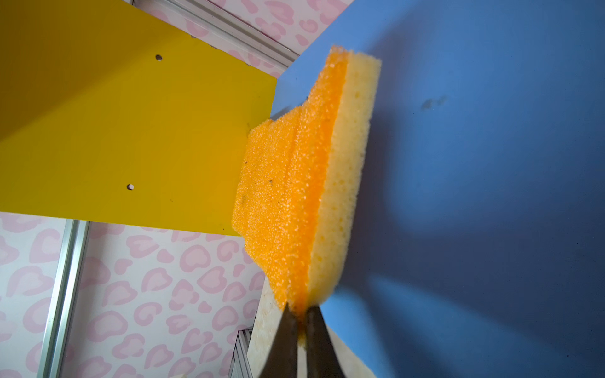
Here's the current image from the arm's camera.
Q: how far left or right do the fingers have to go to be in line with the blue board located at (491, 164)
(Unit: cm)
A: Roughly 6.1 cm right for the blue board located at (491, 164).
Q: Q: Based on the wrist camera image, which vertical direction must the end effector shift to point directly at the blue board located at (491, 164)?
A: Direction: up.
